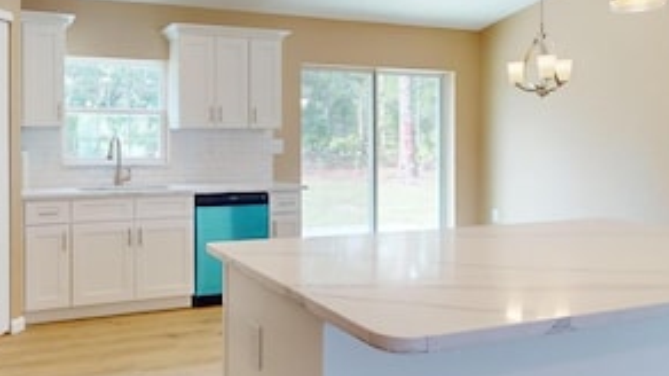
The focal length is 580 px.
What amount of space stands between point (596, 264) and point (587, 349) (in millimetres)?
236

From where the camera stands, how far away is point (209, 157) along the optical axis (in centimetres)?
486

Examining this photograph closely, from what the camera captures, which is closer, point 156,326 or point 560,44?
point 156,326

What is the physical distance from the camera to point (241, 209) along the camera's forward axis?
438 centimetres

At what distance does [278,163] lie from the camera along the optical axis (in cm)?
526

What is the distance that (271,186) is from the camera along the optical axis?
179 inches

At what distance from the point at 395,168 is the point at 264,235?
83.3 inches

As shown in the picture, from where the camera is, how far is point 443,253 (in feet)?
6.27

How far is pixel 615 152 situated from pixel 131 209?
3.95 meters

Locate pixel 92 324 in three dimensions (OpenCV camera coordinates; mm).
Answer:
(-1642, 921, 3693)

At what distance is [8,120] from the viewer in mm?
3276

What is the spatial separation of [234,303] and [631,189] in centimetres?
432

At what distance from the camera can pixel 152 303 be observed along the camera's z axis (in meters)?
4.07

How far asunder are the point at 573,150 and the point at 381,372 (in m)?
4.67

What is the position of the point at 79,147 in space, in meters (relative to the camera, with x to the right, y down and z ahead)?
(-2.04, -0.31, 4.24)

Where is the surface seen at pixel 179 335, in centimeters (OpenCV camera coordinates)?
(-101, 93, 360)

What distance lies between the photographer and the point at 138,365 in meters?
3.09

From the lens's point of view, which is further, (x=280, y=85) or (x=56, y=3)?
(x=280, y=85)

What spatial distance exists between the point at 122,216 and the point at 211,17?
6.52ft

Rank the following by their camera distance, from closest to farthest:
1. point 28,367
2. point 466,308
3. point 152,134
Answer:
1. point 466,308
2. point 28,367
3. point 152,134

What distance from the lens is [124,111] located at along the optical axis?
4.42 meters

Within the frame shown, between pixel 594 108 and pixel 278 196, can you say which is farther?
pixel 594 108

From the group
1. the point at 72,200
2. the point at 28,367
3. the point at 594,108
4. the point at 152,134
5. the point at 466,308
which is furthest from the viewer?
the point at 594,108
